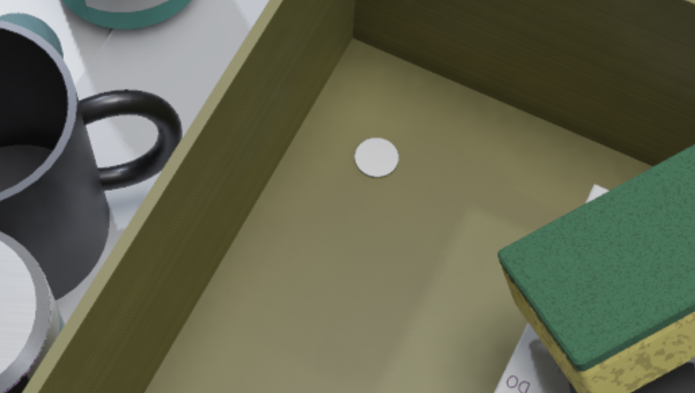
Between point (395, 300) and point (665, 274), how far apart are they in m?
0.138

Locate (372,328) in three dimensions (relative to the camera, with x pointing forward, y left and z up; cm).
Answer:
(57.4, -1.0, -5.4)

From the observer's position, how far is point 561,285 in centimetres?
48.5

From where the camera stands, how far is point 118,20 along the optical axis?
625mm

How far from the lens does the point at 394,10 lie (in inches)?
23.66

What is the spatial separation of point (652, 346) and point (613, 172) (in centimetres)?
15.2

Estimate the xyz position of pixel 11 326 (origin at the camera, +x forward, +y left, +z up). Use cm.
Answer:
(44.3, 10.8, -4.2)

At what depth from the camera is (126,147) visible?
61.1 cm

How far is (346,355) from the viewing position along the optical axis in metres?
0.568

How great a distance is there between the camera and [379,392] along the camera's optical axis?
56.2cm

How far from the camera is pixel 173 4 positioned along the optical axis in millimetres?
629

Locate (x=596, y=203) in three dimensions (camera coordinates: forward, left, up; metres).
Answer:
(0.504, -0.089, -0.002)

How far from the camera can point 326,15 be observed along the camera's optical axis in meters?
0.573

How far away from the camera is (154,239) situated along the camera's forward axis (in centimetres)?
48.3
